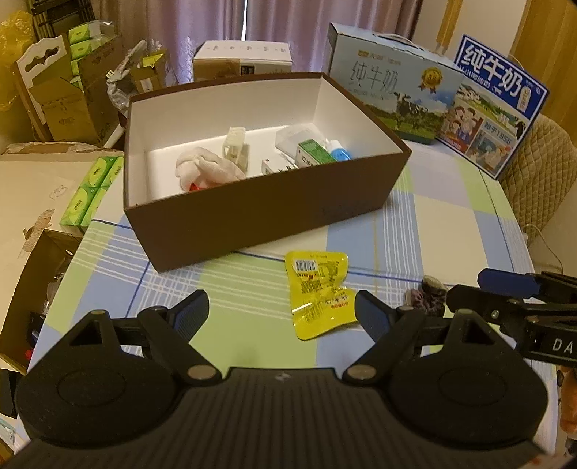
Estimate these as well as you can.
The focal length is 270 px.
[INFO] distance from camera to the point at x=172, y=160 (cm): 41.5
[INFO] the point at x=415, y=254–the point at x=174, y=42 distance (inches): 62.7
